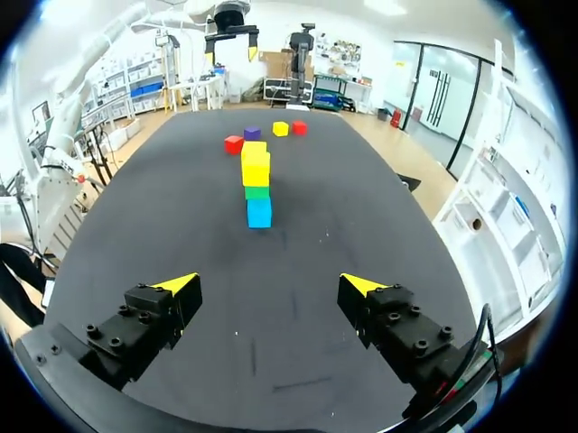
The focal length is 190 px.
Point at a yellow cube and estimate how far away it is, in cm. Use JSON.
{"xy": [256, 162], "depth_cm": 20.4}
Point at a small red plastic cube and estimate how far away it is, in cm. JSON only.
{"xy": [300, 126], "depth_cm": 47.7}
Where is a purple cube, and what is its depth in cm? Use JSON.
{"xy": [251, 134], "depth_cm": 42.1}
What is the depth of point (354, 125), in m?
2.979
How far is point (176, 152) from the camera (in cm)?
39.8
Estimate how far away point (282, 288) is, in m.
0.194
